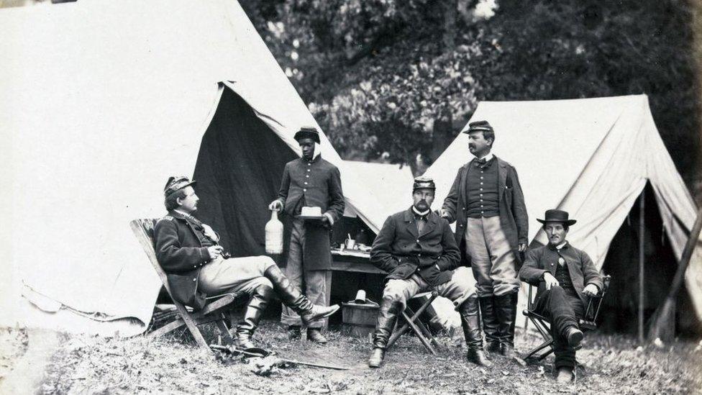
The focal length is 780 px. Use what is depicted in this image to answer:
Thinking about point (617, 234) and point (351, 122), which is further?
point (351, 122)

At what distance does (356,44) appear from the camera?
1452 centimetres

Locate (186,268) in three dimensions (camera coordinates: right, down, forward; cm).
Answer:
(-116, 50, 546)

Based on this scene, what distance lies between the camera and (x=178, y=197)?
18.6 feet

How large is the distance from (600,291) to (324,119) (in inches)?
363

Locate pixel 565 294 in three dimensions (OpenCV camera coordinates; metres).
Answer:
(1.59, 0.72, 5.74)

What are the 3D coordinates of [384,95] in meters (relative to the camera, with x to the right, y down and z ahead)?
(0.60, -1.83, 13.88)

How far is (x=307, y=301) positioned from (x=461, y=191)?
1.64 metres

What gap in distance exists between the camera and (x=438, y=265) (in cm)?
609

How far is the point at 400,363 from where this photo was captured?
5672 millimetres

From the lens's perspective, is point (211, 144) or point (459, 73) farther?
point (459, 73)

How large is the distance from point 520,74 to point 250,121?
747 centimetres

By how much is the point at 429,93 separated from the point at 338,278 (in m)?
6.53

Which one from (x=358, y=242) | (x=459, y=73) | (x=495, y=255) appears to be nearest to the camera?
(x=495, y=255)

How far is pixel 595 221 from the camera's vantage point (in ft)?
25.0

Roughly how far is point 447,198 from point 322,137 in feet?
4.69

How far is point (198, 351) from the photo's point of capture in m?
5.40

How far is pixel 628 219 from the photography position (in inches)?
326

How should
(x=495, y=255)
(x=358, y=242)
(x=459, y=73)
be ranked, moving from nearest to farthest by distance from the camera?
1. (x=495, y=255)
2. (x=358, y=242)
3. (x=459, y=73)

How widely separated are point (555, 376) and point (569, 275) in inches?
31.8

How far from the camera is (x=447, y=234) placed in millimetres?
6156

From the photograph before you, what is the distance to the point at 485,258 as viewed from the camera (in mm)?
6305

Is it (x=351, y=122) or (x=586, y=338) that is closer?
(x=586, y=338)
